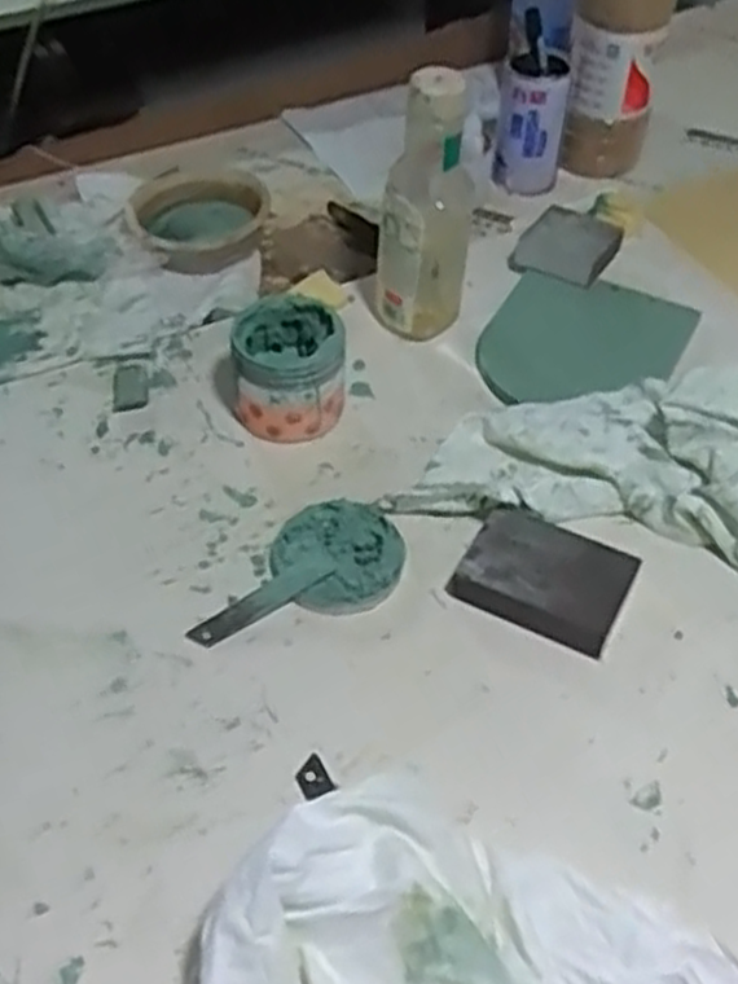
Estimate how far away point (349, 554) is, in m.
0.641
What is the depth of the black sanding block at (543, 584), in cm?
63.0
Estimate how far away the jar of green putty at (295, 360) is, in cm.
72.4
